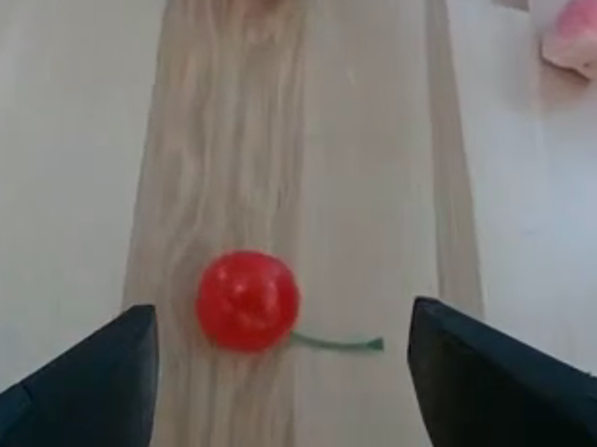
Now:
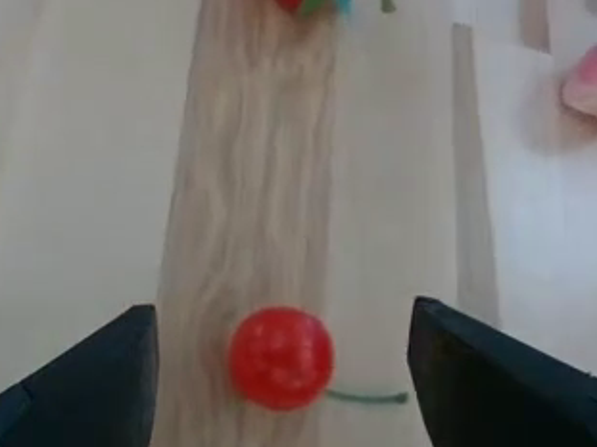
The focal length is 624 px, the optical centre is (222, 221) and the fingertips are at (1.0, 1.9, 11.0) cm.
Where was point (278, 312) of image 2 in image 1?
[242, 255]
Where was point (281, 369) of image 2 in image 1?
[246, 311]
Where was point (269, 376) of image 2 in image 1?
[235, 319]
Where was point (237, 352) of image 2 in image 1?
[203, 296]
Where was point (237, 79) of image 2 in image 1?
[206, 47]
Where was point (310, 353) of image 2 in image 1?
[274, 295]
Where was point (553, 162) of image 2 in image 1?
[534, 118]
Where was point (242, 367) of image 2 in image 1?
[209, 310]
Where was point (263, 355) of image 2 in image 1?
[229, 298]
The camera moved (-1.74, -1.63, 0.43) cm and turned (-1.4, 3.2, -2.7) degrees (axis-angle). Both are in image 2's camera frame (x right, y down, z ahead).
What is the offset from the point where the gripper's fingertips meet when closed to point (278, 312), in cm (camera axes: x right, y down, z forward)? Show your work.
In image 1: (242, 255)
Lens distortion: small
Without the rotation = (242, 255) rotated by (1.4, -3.2, 2.7) degrees = (206, 240)
Disparity in x = 206 - 278 = -72 px
Pixels from centre = 206 - 222 = -16 px
Depth = (focal length * move right - pixels from centre * move ahead) / disparity = (624 * (-1.74) - (-16) * 0.43) / (-72) = (-1085.76 - (-6.88)) / (-72) = -1078.88 / (-72) = 15.0 cm
Right of the camera = (x - centre x) * depth / focal length = (278 - 222) * 15.0 / 624 = 1.3 cm
Down from the camera = (y - centre y) * depth / focal length = (312 - 221) * 15.0 / 624 = 2.2 cm
From the fingertips = (right, down, depth) - fingertips = (1.3, 2.2, 15.0) - (1.0, 1.9, 11.0) = (0.3, 0.3, 4.0) cm
Would closing now pinch that exact spot? no
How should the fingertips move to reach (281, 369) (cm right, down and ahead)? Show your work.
In image 1: (246, 311)
Lens distortion: small
Without the rotation = (246, 311) rotated by (1.4, -3.2, 2.7) degrees = (207, 296)
Disparity in x = 207 - 281 = -74 px
Pixels from centre = 207 - 222 = -15 px
Depth = (focal length * move right - pixels from centre * move ahead) / disparity = (624 * (-1.74) - (-15) * 0.43) / (-74) = (-1085.76 - (-6.45)) / (-74) = -1079.31 / (-74) = 14.6 cm
Right of the camera = (x - centre x) * depth / focal length = (281 - 222) * 14.6 / 624 = 1.4 cm
Down from the camera = (y - centre y) * depth / focal length = (369 - 221) * 14.6 / 624 = 3.5 cm
From the fingertips = (right, down, depth) - fingertips = (1.4, 3.5, 14.6) - (1.0, 1.9, 11.0) = (0.4, 1.6, 3.6) cm
Would closing now pinch that exact spot? no
